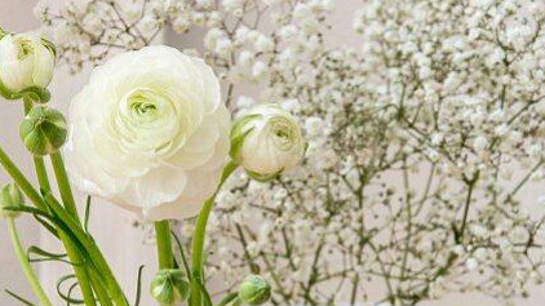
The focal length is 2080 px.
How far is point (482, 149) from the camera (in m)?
1.137
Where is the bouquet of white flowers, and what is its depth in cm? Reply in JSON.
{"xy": [415, 138], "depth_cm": 121.8}
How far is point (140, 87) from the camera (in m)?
0.936
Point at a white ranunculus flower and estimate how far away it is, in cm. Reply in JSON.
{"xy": [150, 133], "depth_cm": 93.3}
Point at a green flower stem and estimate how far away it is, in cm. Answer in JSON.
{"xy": [82, 269], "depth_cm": 101.7}
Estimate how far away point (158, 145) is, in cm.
93.3
